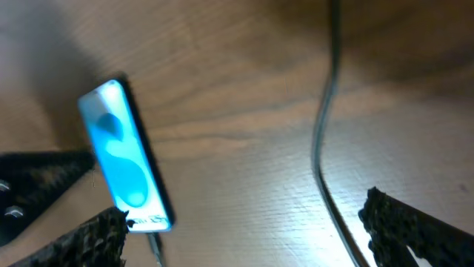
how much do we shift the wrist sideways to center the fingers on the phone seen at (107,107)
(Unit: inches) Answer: 4.9 in left
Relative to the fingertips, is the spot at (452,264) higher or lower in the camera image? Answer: lower
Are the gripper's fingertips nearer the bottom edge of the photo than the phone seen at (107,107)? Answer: yes
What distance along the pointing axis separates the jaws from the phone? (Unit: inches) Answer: 5.9 in
